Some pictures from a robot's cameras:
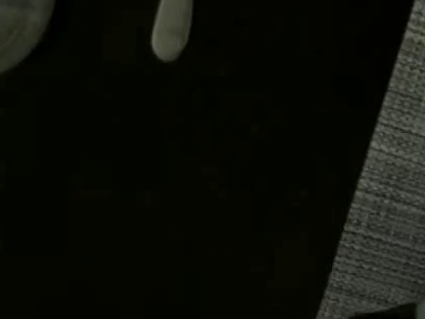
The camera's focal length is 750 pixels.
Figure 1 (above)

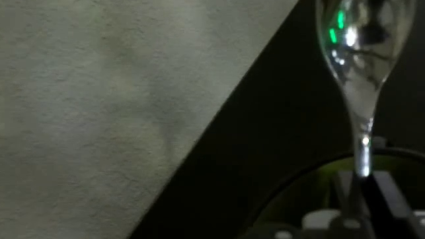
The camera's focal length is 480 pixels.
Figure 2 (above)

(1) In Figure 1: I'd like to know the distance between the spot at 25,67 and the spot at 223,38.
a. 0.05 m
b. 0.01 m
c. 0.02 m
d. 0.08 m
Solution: d
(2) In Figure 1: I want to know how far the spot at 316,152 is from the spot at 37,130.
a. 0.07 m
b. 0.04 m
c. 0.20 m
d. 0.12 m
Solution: d
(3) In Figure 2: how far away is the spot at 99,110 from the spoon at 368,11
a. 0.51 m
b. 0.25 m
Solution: b
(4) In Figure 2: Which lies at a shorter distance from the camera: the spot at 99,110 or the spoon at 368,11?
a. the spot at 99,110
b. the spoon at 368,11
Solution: b
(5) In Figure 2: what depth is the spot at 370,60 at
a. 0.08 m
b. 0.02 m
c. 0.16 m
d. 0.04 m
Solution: c
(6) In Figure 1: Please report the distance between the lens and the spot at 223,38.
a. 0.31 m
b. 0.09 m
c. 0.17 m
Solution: a
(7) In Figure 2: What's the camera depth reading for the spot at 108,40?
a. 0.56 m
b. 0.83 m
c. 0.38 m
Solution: c
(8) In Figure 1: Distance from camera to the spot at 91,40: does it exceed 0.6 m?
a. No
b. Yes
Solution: a
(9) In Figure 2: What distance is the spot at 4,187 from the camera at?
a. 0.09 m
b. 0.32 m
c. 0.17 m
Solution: b
